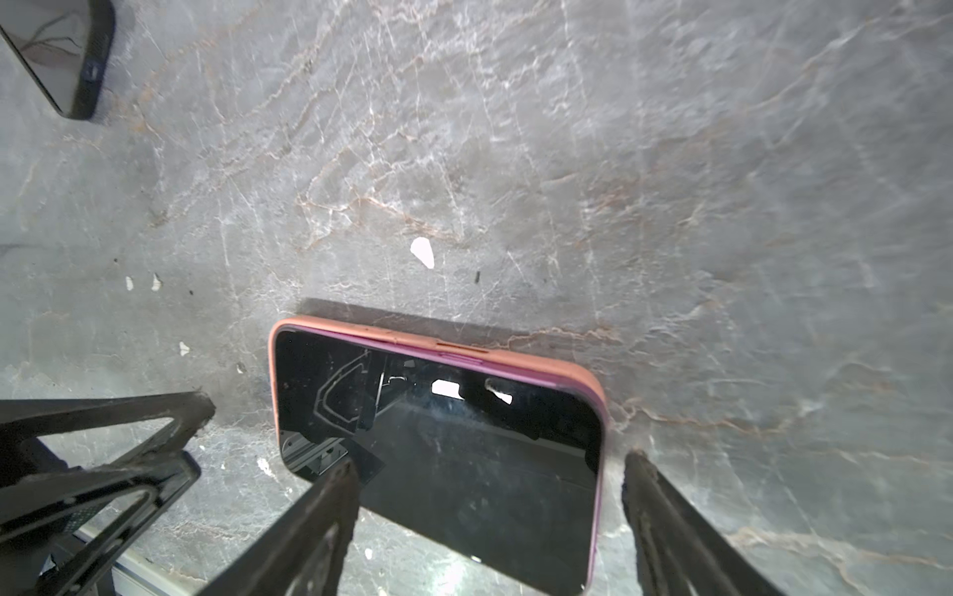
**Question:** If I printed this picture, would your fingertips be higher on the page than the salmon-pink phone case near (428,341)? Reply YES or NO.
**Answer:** NO.

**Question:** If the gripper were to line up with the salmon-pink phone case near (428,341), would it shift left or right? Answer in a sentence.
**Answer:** The side of the gripper that the salmon-pink phone case near (428,341) is on is the left.

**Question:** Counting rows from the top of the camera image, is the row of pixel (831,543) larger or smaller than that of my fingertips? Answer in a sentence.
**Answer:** The row number is larger for pixel (831,543).

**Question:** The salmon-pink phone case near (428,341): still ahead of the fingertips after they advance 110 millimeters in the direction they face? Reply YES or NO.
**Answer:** NO.

